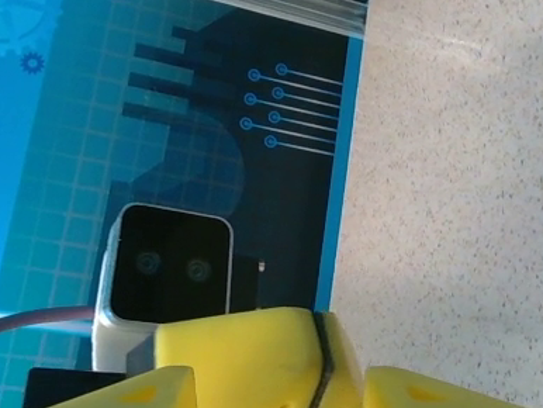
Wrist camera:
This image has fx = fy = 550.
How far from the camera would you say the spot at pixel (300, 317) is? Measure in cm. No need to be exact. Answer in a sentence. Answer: From the viewpoint of this photo, the spot at pixel (300, 317) is 11 cm away.
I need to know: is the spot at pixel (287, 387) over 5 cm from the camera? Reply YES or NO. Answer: YES
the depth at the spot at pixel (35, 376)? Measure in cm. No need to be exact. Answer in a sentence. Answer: The spot at pixel (35, 376) is at a depth of 16 cm.
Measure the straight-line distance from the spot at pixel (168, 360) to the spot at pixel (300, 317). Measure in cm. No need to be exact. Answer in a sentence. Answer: A string stretched from the spot at pixel (168, 360) to the spot at pixel (300, 317) would measure 3 cm.
